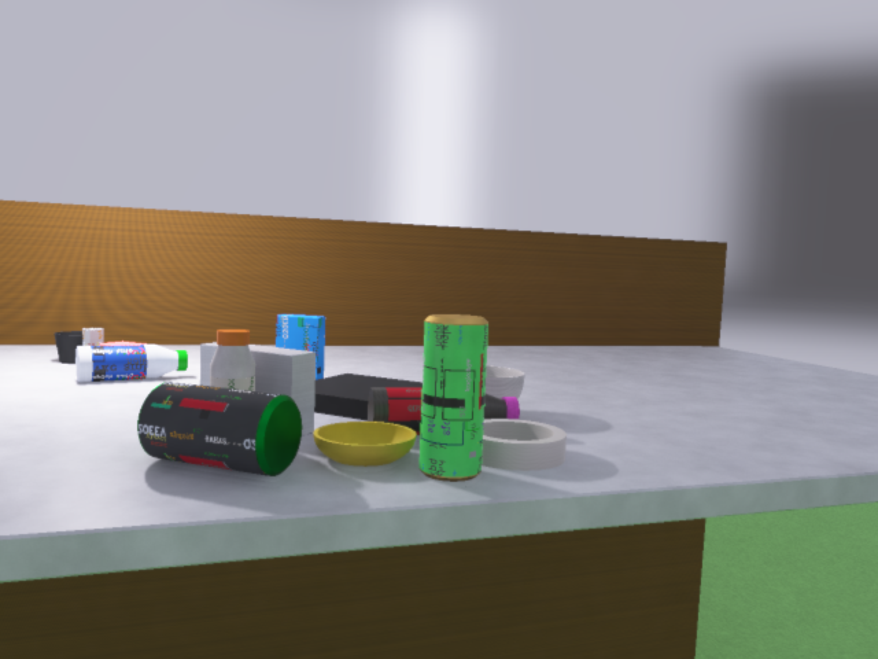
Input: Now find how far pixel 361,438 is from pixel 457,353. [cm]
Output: 16.5 centimetres
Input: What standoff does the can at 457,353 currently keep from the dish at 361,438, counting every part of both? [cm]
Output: 1.4 centimetres
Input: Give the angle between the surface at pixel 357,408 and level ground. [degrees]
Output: 90 degrees
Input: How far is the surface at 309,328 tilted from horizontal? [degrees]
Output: 90 degrees
